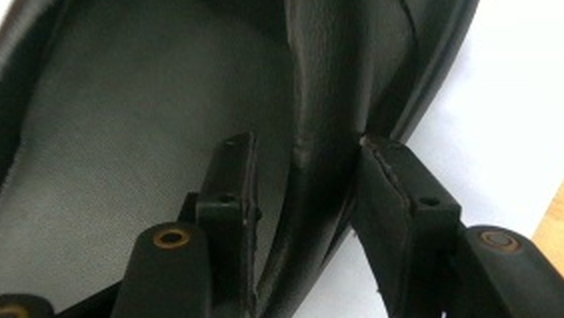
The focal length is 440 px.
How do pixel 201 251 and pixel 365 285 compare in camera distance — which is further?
pixel 365 285

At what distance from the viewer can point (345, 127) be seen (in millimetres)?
91

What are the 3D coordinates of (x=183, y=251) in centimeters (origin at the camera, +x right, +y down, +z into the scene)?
(-1.5, 1.4, 6.7)

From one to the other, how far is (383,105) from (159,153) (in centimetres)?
6.9

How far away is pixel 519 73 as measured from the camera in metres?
0.155

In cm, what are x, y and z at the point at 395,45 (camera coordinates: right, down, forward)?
(3.1, -3.1, 12.0)

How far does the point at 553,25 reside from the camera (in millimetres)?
154

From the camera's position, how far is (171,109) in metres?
0.135

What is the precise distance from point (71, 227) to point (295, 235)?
0.273 feet

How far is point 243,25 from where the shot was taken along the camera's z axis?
0.132 meters

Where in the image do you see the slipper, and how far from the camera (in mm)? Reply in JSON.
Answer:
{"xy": [143, 91], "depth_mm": 134}

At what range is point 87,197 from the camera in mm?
136

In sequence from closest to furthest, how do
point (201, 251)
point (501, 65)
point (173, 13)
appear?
point (201, 251) < point (173, 13) < point (501, 65)

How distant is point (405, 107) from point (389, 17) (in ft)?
0.083

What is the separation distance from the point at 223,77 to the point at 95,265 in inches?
2.92

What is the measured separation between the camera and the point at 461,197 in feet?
0.516

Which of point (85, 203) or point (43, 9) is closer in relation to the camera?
point (43, 9)

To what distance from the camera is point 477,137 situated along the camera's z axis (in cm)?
15.6
